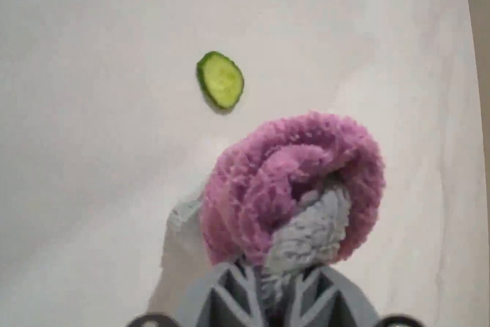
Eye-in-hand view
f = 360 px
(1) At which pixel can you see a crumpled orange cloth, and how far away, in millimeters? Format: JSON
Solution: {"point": null, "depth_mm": null}
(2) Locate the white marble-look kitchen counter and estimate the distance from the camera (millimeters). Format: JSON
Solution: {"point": [73, 50], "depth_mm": 135}
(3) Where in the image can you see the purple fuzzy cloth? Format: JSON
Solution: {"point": [291, 188]}
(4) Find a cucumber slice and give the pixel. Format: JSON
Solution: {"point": [220, 79]}
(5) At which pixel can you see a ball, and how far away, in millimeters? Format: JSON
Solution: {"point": null, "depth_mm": null}
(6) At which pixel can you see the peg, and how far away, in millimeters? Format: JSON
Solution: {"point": null, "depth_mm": null}
